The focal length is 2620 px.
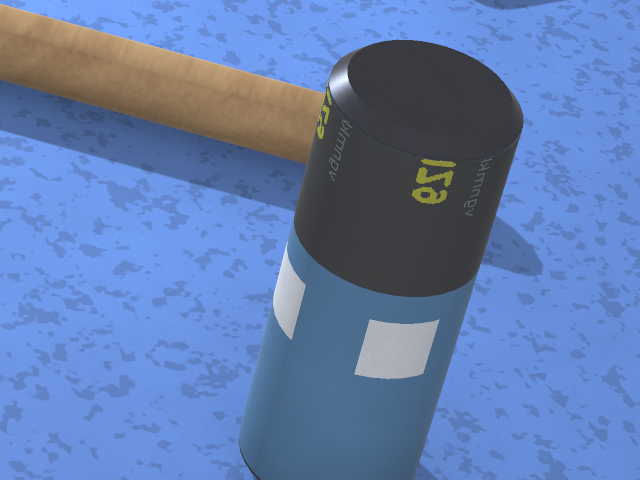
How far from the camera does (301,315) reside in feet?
2.353

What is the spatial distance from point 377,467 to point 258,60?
24.1 centimetres

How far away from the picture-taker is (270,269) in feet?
2.760

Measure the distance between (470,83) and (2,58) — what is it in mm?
233

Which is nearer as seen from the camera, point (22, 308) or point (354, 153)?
point (354, 153)

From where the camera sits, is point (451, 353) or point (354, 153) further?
point (451, 353)

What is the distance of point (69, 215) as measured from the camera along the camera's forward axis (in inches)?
33.14

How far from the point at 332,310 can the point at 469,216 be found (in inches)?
1.85

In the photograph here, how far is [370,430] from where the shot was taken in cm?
73.0

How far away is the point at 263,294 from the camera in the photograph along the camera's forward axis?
83.0 cm

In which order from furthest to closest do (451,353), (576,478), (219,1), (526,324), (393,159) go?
(219,1), (526,324), (576,478), (451,353), (393,159)

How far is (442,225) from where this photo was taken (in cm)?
68.9

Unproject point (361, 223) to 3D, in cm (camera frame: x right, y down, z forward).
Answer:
(1.1, -0.4, 69.1)

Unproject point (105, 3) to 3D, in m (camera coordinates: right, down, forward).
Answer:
(-0.078, -0.086, 0.949)

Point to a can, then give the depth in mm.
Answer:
[379, 263], 695 mm

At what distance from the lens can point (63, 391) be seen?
2.532 ft

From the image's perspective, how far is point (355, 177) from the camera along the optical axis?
68.5 cm
